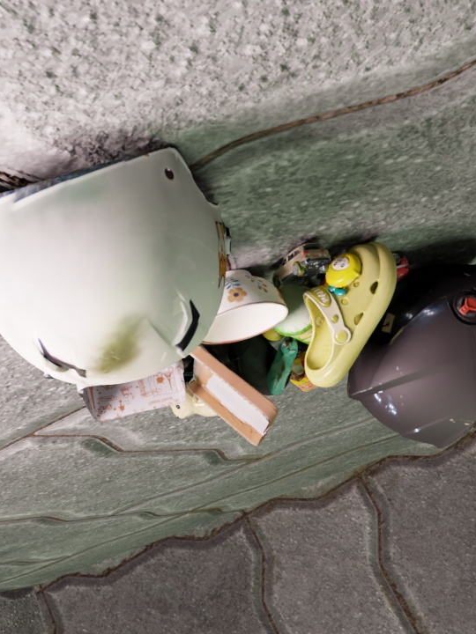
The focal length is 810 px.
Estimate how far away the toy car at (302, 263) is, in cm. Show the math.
Edge pixels: (272, 281), (329, 252)
Real size parallel to the image plane ~ 7.5 cm
Size in pixels = sqrt((329 - 272)**2 + (281 - 252)**2) = 64 px
Distance from the camera = focal length * real size / size in pixels = 810 * 7.5 / 64 = 94.9 cm
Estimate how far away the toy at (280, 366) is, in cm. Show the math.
Edge pixels: (292, 338), (271, 395)
Real size parallel to the image plane ~ 8.4 cm
Size in pixels = sqrt((292 - 271)**2 + (395 - 338)**2) = 61 px
Distance from the camera = focal length * real size / size in pixels = 810 * 8.4 / 61 = 111.5 cm
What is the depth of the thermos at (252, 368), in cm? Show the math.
Edge pixels: (205, 346), (295, 357)
Real size parallel to the image plane ~ 12.7 cm
Size in pixels = sqrt((295 - 205)**2 + (357 - 346)**2) = 91 px
Distance from the camera = focal length * real size / size in pixels = 810 * 12.7 / 91 = 113.0 cm
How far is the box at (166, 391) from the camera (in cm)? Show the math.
Edge pixels: (83, 389), (274, 420)
Real size parallel to the image plane ~ 24.9 cm
Size in pixels = sqrt((274 - 83)**2 + (420 - 389)**2) = 193 px
Distance from the camera = focal length * real size / size in pixels = 810 * 24.9 / 193 = 104.5 cm
